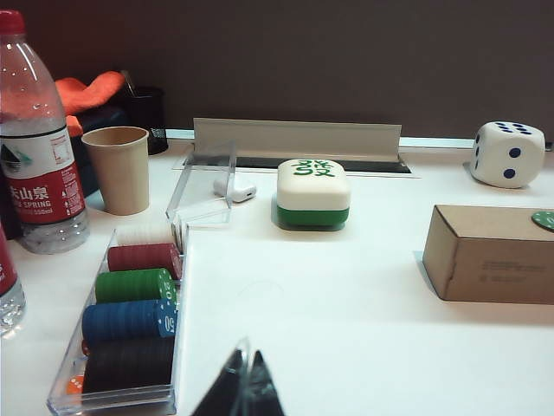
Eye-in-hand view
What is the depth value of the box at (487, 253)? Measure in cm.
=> 34.1cm
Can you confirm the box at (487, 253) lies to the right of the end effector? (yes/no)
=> yes
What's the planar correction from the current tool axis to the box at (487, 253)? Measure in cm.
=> right by 18.3cm, down by 11.9cm
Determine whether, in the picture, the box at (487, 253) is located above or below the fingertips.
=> above
